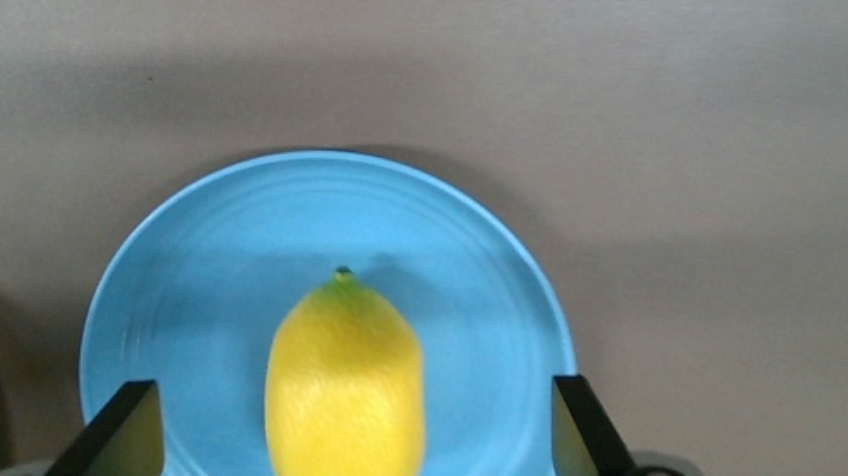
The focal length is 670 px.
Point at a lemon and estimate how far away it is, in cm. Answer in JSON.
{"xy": [346, 363], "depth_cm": 22.5}
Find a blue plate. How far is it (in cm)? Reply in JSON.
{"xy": [197, 288], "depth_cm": 27.2}
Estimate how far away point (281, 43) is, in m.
0.267
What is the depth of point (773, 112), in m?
0.264
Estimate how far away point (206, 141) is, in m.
0.273
